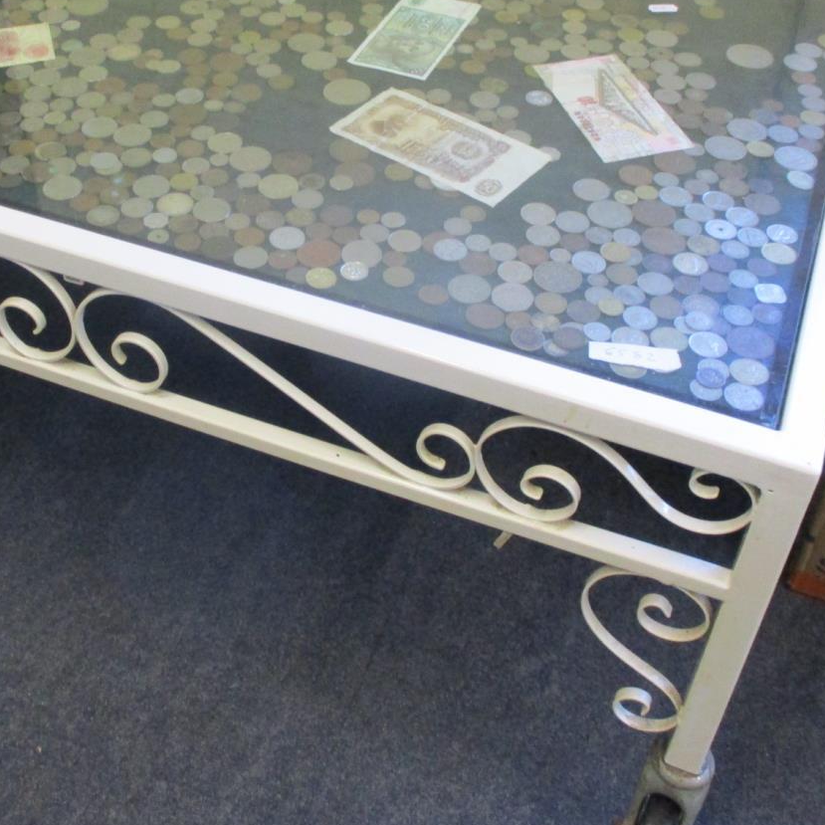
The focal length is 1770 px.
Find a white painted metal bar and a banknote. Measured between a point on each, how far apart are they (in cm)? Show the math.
White painted metal bar: at (202, 413), depth ≈ 123.0 cm
Banknote: at (441, 144), depth ≈ 124.5 cm
Gap across the image ≈ 25.1 cm
Depth gap = 124.5 − 123.0 = 1.5 cm
Straight-line distance = √(gap across the image² + depth gap²) = √(25.1² + 1.5²) = 25.1 cm
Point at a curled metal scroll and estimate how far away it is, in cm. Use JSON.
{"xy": [138, 341], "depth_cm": 118.8}
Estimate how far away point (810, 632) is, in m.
1.405
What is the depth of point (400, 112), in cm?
127.5
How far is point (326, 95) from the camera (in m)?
1.297
